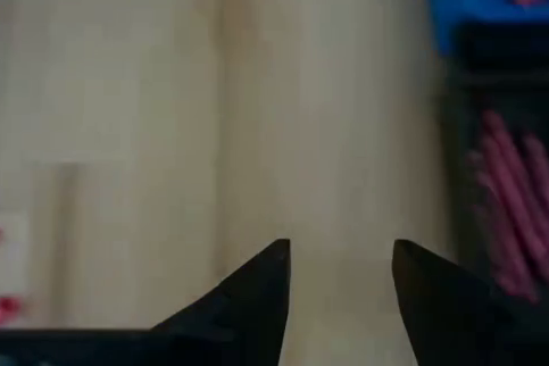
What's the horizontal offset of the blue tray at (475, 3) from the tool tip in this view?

right by 5.7 cm

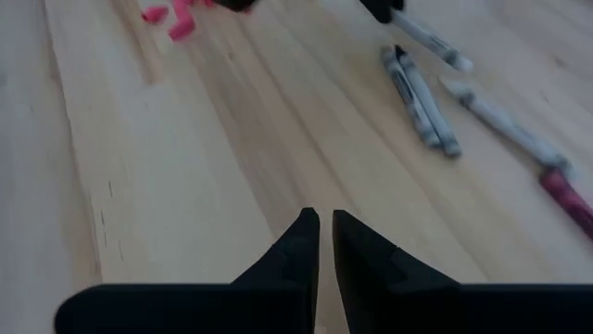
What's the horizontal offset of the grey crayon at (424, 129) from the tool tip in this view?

right by 6.4 cm

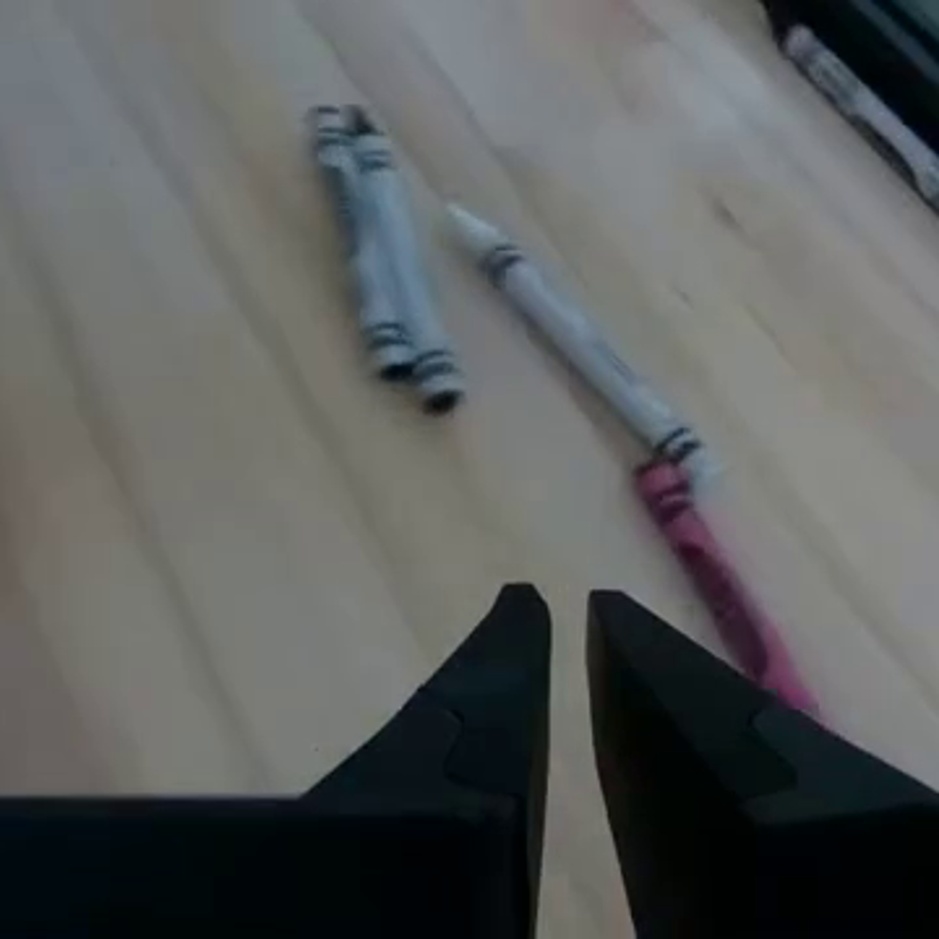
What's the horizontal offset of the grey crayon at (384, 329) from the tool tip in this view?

left by 3.5 cm

